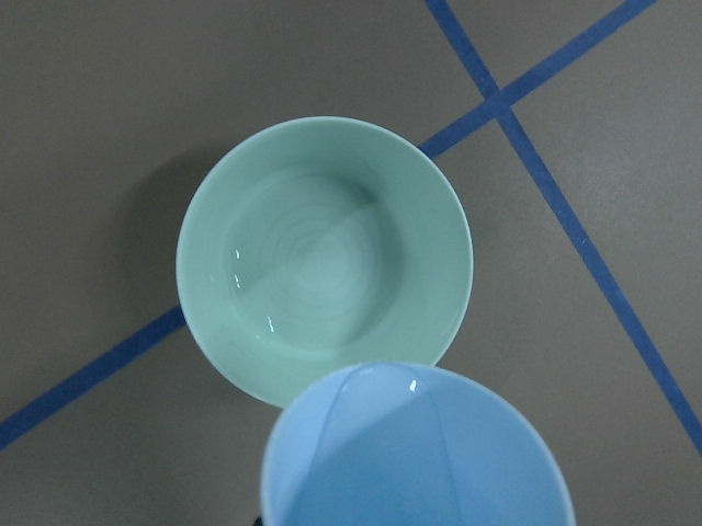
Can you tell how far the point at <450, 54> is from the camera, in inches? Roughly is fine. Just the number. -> 10
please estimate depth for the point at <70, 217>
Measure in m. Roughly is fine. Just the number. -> 0.22
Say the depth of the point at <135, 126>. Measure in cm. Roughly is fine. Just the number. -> 23
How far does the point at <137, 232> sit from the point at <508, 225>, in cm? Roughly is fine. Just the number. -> 18
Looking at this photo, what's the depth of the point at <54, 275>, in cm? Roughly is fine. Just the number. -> 22
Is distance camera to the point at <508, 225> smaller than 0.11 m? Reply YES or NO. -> NO
